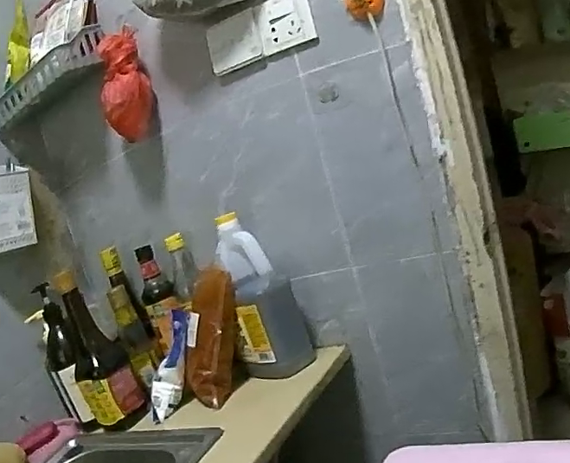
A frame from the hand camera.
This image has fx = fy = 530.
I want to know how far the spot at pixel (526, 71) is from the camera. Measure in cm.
Around 175.7 cm.
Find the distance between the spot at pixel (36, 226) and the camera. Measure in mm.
It's about 967 mm away.
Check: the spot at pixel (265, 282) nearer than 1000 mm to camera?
Yes.
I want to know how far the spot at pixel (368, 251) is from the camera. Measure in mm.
Roughly 767 mm.
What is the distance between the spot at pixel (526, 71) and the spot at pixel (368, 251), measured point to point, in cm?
They're about 138.2 cm apart.
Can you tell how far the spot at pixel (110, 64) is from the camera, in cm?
I'd estimate 82.6 cm.
